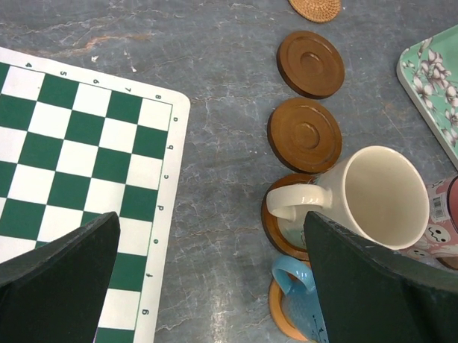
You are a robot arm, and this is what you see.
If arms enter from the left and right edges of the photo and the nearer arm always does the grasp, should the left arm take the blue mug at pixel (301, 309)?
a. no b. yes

a

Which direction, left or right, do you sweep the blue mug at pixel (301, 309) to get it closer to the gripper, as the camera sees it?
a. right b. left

b

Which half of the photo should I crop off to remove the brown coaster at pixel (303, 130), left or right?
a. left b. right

b

